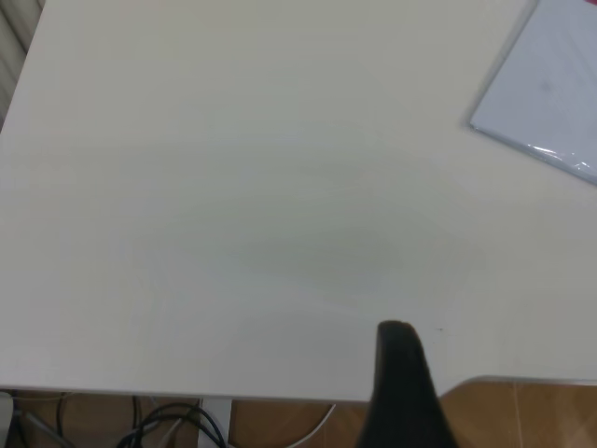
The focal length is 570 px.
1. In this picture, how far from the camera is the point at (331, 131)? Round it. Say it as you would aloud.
fifty-six centimetres
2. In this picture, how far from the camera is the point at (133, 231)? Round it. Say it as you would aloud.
fifty-one centimetres
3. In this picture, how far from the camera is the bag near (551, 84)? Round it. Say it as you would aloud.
fifty-eight centimetres
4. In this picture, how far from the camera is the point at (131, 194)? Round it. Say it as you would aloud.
fifty-three centimetres
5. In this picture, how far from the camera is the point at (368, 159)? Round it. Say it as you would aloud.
fifty-five centimetres
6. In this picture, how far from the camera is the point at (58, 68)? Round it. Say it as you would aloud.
fifty-nine centimetres
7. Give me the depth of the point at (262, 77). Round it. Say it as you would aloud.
fifty-nine centimetres
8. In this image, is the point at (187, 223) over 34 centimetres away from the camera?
yes
